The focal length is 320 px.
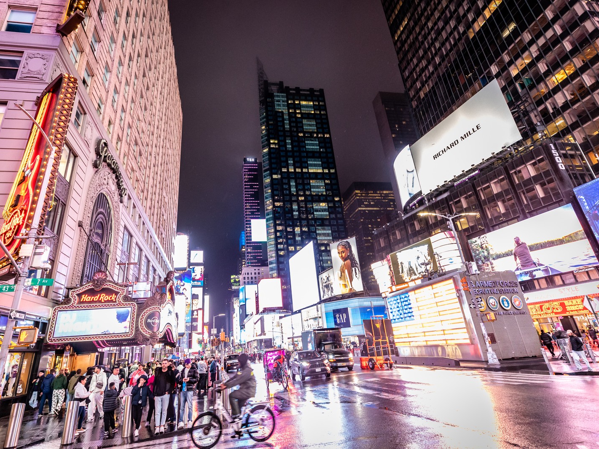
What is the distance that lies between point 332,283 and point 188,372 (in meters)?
48.4

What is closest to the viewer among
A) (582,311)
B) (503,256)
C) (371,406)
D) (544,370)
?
(371,406)

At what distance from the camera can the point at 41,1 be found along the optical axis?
2375 cm

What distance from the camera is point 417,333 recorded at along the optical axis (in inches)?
1114

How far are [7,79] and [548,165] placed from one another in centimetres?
5919

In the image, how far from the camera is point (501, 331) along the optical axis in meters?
22.6

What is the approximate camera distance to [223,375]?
3078 centimetres

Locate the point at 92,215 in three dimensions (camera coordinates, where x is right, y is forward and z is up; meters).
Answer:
(-16.37, 26.13, 0.74)

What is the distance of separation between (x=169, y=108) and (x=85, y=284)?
51.9 metres

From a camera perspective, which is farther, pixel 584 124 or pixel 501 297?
pixel 584 124

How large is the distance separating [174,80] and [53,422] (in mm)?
72112

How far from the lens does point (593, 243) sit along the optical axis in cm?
3779

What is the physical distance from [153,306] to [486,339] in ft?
79.1

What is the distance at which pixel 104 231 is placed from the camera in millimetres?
29046

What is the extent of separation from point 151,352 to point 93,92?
37127 millimetres

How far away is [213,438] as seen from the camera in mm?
8448

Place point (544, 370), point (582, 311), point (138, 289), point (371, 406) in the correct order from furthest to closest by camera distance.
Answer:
1. point (582, 311)
2. point (138, 289)
3. point (544, 370)
4. point (371, 406)

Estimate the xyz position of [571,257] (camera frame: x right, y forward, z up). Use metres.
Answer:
(34.75, 38.88, -4.18)

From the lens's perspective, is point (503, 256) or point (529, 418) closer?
point (529, 418)

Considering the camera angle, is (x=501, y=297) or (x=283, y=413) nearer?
(x=283, y=413)

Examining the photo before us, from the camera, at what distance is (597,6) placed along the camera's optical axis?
4609cm

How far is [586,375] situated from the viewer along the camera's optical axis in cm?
1359

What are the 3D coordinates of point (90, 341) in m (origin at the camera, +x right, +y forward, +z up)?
(-13.54, 21.45, -7.64)
